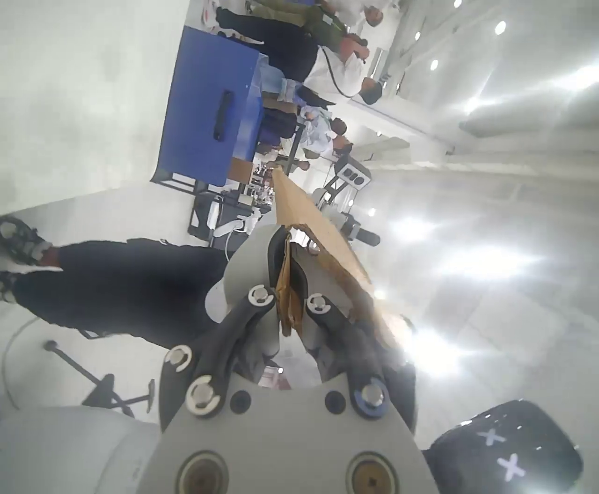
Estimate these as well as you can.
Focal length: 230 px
What distance separates the spot at pixel <245, 380> from the camera, in cm? -> 6.5
From this vantage point, how far off is the spot at pixel <136, 82>, in cm? -> 38.1
Is it the case that the spot at pixel <535, 193> lies farther from the camera than the spot at pixel <442, 355>? Write 1 for yes and 0 for no. -> 0
Checking: how far is the spot at pixel <136, 82> from the spot at pixel <245, 380>, in cm? -> 53.2
Can you tell how far the spot at pixel <91, 181> is from the camera, in cm? -> 35.3
